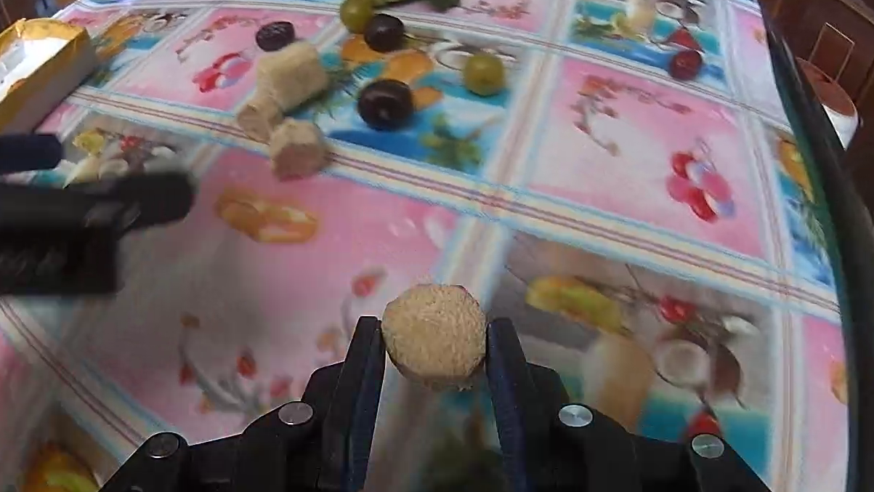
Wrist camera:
If a vertical crop line were drawn between the red fruit @ [686, 62] and the dark date, which side, left or right, should you keep to retain the dark date?
(A) right (B) left
B
Which half of the photo should I crop off to keep the dark date, left or right?
(A) left (B) right
B
From the camera's viewpoint, would 'go right of the round tan chunk' be a good hint for finding the red fruit @ [686, 62]?
(A) yes (B) no
A
